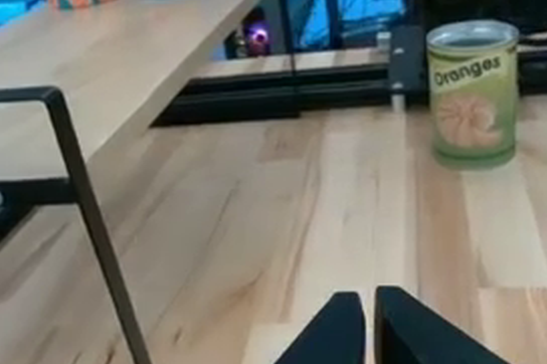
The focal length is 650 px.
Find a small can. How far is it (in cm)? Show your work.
Location: (469, 45)
Opposite edges: (472, 21), (472, 165)
Size in pixels = 165 - 21 = 144 px
Actual size ≈ 10.9 cm
Distance = focal length × actual size / size in pixels = 650 × 10.9 / 144 = 49.2 cm
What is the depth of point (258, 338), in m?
0.37
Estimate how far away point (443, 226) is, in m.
0.45
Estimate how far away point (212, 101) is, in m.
0.66
